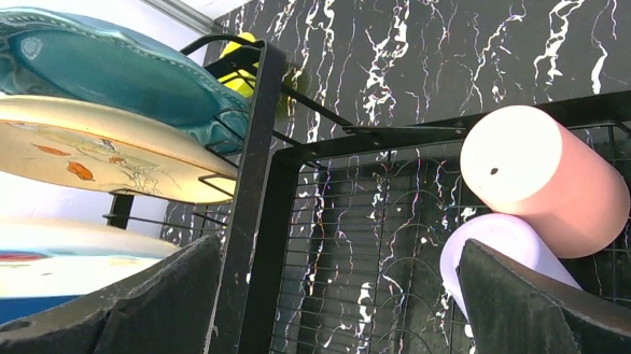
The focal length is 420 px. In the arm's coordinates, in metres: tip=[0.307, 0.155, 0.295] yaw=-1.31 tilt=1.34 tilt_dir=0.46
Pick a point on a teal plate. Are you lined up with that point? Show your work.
Teal plate: at (47, 53)
Going straight down, the gripper lands at: (563, 312)
Offset right in the picture ≈ -0.186 m
Offset up in the picture ≈ 0.148 m
Picture right, in the arm's axes = (cos(yaw), sin(yaw)) = (cos(-1.31), sin(-1.31)) = (0.258, -0.966)
Picture up, in the arm's axes = (-sin(yaw), cos(yaw)) = (0.966, 0.258)
Move = offset right × picture right + offset up × picture up = -0.186 × (0.258, -0.966) + 0.148 × (0.966, 0.258) = (0.095, 0.218) m
Goal = tip + move = (0.307, 0.155) + (0.095, 0.218) = (0.402, 0.373) m
Distance to move = √(0.095² + 0.218²) = 0.238 m
Lined up (within 0.02 m)? 0.238 ≥ 0.02, so no
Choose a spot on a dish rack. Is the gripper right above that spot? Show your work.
Dish rack: at (344, 327)
Going straight down, the gripper lands at: (563, 312)
Offset right in the picture ≈ -0.235 m
Offset up in the picture ≈ 0.003 m
Picture right, in the arm's axes = (cos(yaw), sin(yaw)) = (cos(-1.31), sin(-1.31)) = (0.258, -0.966)
Picture up, in the arm's axes = (-sin(yaw), cos(yaw)) = (0.966, 0.258)
Move = offset right × picture right + offset up × picture up = -0.235 × (0.258, -0.966) + 0.003 × (0.966, 0.258) = (-0.058, 0.228) m
Goal = tip + move = (0.307, 0.155) + (-0.058, 0.228) = (0.249, 0.383) m
Distance to move = √((-0.058)² + 0.228²) = 0.235 m
Lined up (within 0.02 m)? 0.235 ≥ 0.02, so no
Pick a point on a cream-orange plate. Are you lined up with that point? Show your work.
Cream-orange plate: at (59, 141)
Going straight down, the gripper lands at: (563, 312)
Offset right in the picture ≈ -0.219 m
Offset up in the picture ≈ 0.106 m
Picture right, in the arm's axes = (cos(yaw), sin(yaw)) = (cos(-1.31), sin(-1.31)) = (0.258, -0.966)
Picture up, in the arm's axes = (-sin(yaw), cos(yaw)) = (0.966, 0.258)
Move = offset right × picture right + offset up × picture up = -0.219 × (0.258, -0.966) + 0.106 × (0.966, 0.258) = (0.046, 0.239) m
Goal = tip + move = (0.307, 0.155) + (0.046, 0.239) = (0.353, 0.394) m
Distance to move = √(0.046² + 0.239²) = 0.243 m
Lined up (within 0.02 m)? 0.243 ≥ 0.02, so no
